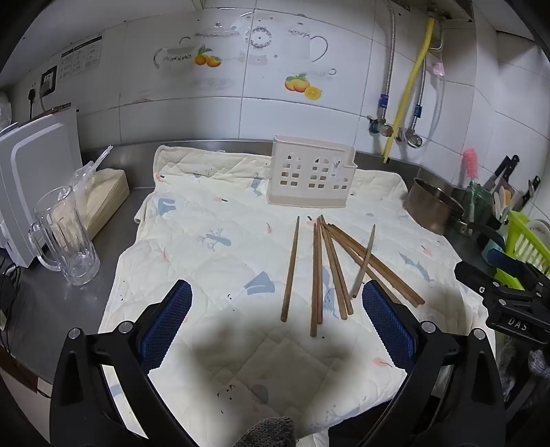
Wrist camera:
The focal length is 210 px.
Report the point-to-point distance between point (x=230, y=77) and point (x=241, y=231). Measure in mm. 367 mm
Need depth of point (x=228, y=294) from the camera. Measure in mm. 257 mm
need distance point (x=382, y=178) to point (x=271, y=130)
Measure in mm. 378 mm
Out of point (x=241, y=231) and point (x=271, y=130), which one is the farther away? point (x=271, y=130)
Estimate the distance from the camera to point (x=165, y=203). Measure in mm. 388 mm
how far away is point (x=437, y=133) from the camera in this shot
Measure in mm. 542 mm
Determine the distance from point (x=228, y=294) to point (x=437, y=133). Measure in mm. 806 mm
I need to know which of point (x=230, y=77) and point (x=382, y=178) is farther from the camera. point (x=382, y=178)
